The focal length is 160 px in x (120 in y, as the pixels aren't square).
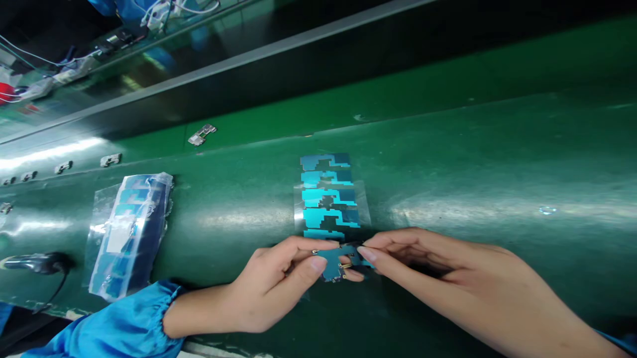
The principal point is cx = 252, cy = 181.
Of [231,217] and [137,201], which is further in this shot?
[137,201]

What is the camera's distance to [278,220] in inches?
8.96

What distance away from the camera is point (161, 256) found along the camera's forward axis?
26.8 cm

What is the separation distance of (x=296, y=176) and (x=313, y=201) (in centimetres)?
5.5

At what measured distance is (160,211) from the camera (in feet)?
0.94

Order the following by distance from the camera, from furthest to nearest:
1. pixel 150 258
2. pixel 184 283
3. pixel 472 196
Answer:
pixel 150 258 > pixel 184 283 > pixel 472 196

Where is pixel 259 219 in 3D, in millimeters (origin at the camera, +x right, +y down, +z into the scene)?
(10, 75, 236)

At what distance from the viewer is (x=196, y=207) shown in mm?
279

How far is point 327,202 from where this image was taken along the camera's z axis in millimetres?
216

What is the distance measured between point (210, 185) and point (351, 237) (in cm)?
23.3

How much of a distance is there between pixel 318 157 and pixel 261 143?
103 millimetres

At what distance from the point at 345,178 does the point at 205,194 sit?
22.5cm

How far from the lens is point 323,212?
21.3 centimetres

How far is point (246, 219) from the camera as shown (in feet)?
0.80

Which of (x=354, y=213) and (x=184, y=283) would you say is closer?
(x=354, y=213)

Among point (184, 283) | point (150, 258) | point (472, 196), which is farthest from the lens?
point (150, 258)

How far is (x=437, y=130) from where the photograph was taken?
0.21 m

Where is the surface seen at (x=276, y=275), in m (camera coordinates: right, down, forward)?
(0.023, 0.116, 0.148)

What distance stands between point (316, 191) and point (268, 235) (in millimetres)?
107

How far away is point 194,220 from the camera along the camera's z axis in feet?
0.89

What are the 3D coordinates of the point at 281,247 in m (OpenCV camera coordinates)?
(0.029, 0.087, 0.158)

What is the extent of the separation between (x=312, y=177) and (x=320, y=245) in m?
0.12

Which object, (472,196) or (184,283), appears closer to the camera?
(472,196)
